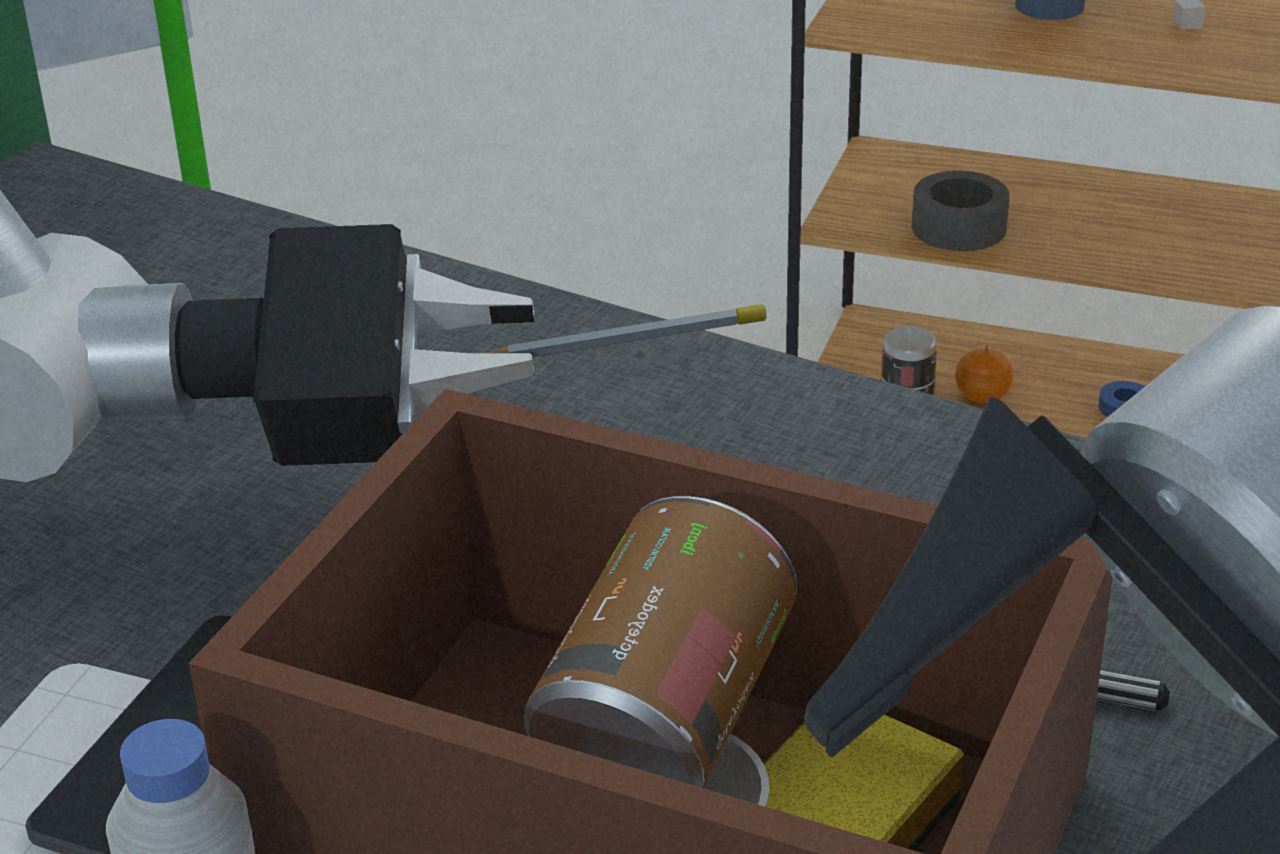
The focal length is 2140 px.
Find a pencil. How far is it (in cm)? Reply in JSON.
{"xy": [640, 331], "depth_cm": 100.8}
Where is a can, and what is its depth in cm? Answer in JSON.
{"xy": [668, 641], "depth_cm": 79.8}
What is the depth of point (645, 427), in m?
1.13
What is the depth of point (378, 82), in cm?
358.5
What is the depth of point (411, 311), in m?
1.02
